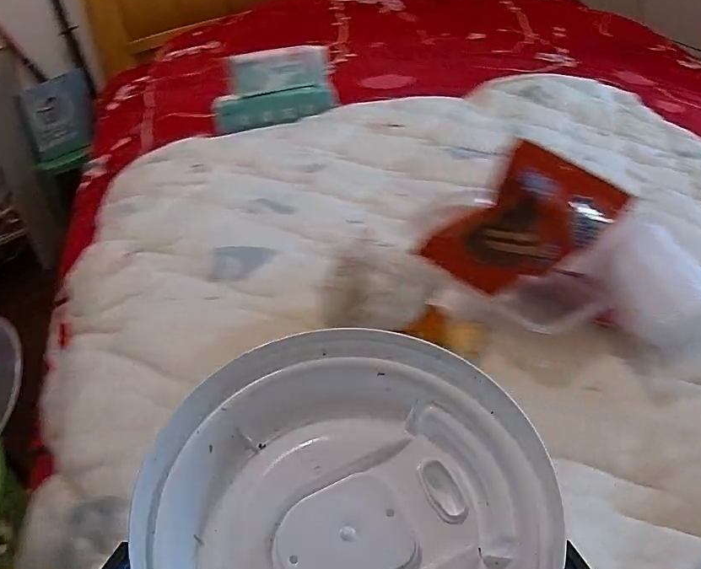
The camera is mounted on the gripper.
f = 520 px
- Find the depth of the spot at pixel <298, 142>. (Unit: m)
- Approx. 0.553 meters
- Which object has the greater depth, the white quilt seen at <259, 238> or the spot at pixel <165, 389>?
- The white quilt seen at <259, 238>
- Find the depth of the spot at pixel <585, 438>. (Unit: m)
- Approx. 0.208 meters
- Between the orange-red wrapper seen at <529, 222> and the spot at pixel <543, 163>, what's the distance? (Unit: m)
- Approx. 0.033 meters
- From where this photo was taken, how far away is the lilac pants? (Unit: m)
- Not in frame
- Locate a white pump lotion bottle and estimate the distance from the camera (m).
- No white pump lotion bottle in this image
